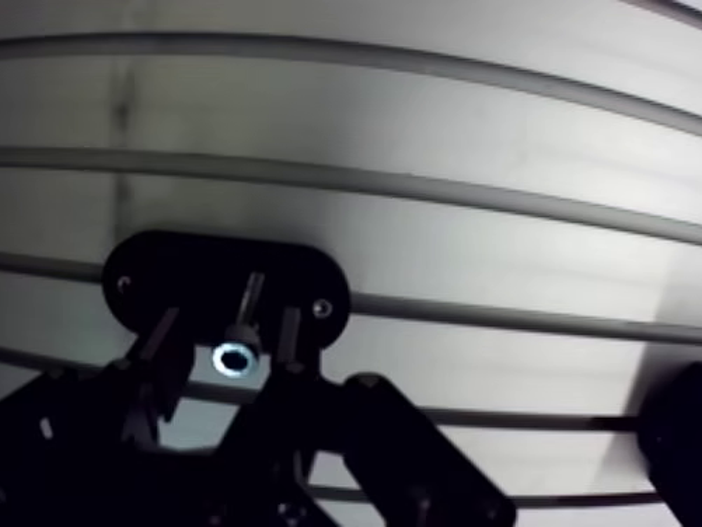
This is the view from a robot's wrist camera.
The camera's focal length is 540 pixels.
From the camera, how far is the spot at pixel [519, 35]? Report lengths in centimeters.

19.4 centimetres.

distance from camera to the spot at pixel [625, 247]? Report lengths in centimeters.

21.6 centimetres.

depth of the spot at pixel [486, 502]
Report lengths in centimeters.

8.9 centimetres.

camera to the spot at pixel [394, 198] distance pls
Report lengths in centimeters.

21.1 centimetres.

